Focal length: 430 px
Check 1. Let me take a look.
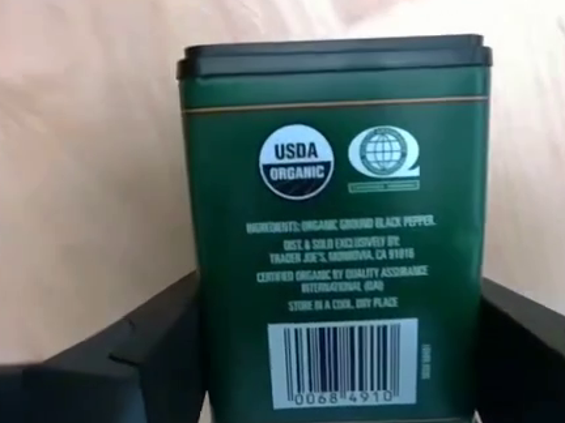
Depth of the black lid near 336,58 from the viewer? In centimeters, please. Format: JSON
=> {"result_cm": 7.1}
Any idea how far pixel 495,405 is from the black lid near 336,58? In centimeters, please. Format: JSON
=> {"result_cm": 7.3}
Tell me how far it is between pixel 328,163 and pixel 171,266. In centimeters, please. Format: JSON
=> {"result_cm": 6.1}
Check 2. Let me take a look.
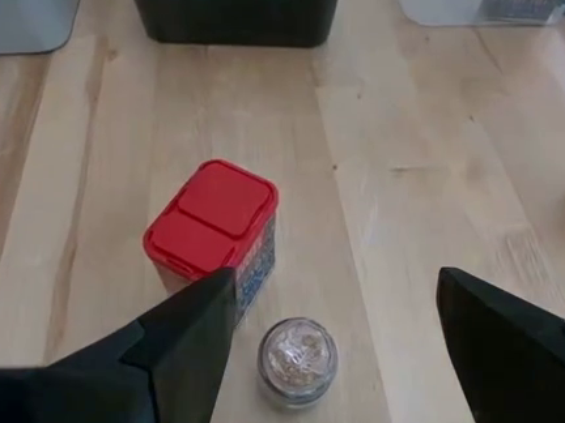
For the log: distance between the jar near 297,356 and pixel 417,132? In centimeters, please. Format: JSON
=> {"result_cm": 23.3}
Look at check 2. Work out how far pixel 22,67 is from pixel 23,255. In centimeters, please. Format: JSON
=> {"result_cm": 19.3}
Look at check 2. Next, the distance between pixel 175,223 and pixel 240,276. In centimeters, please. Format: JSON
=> {"result_cm": 4.1}
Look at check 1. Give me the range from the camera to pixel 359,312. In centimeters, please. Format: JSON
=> {"result_cm": 7.9}
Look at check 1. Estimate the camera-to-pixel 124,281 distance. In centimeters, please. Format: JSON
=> {"result_cm": 11.7}
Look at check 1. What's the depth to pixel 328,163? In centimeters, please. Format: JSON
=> {"result_cm": 7.4}
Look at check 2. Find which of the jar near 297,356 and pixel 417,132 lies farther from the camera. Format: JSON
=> {"result": "pixel 417,132"}
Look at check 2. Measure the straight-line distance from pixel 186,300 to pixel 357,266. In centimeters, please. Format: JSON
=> {"result_cm": 21.5}
